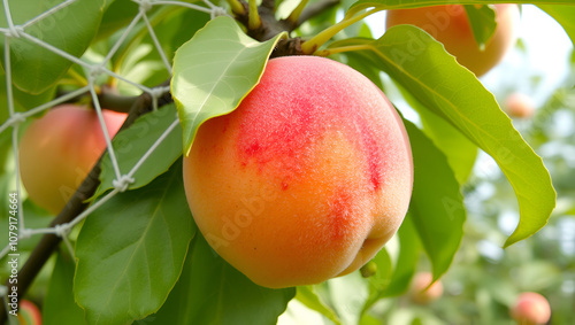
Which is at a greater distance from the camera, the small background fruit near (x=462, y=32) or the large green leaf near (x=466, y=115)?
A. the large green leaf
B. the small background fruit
B.

